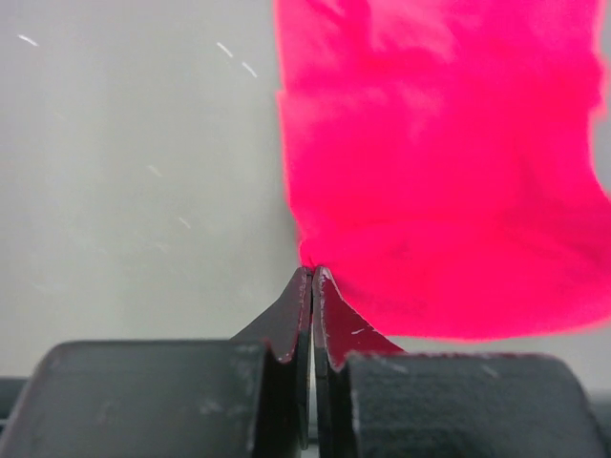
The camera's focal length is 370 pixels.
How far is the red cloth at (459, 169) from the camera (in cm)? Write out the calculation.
True size ~ 20.3 cm
Endpoints: (285, 169), (592, 169)
Size in the image = 592 - 285 = 307 px
Distance from the camera = focal length * true size / size in the image = 370 * 20.3 / 307 = 24.5 cm
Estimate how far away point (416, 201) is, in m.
0.246
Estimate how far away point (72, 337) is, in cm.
25.0
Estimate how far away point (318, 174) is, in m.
0.245
